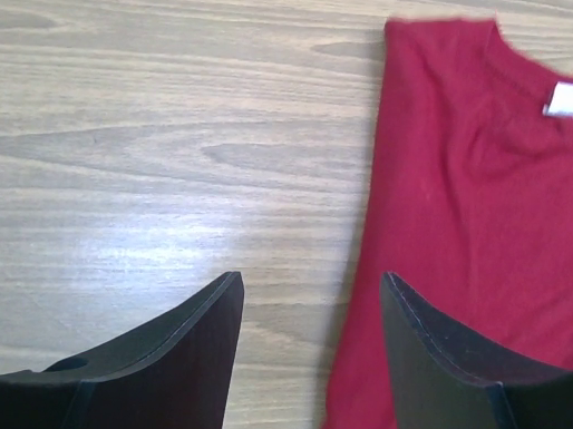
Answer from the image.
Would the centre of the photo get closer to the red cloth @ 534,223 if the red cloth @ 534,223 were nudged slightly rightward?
No.
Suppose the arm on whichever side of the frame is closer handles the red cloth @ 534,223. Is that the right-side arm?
Yes.
